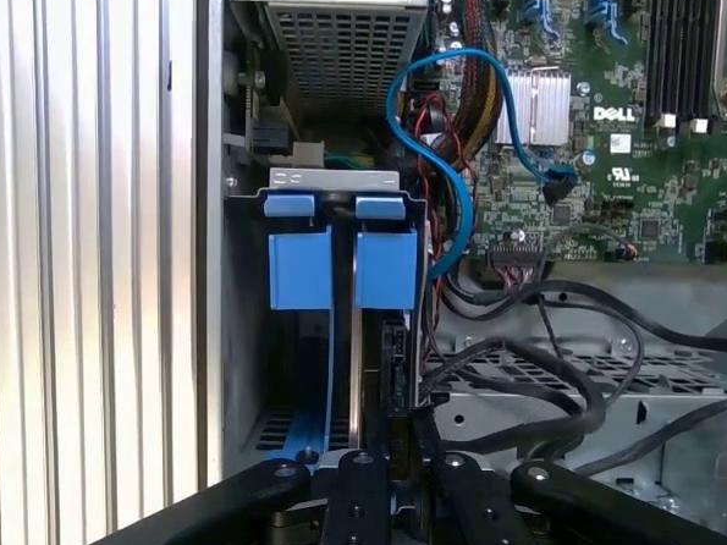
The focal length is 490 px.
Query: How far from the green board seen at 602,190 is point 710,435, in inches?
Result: 6.3 in.
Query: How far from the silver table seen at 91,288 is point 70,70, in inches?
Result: 5.4 in.
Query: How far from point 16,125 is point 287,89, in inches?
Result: 8.3 in.
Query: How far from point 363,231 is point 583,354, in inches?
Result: 8.6 in.
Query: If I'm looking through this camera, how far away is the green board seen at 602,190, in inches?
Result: 12.1 in.
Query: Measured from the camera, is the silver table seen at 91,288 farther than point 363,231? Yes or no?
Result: Yes.
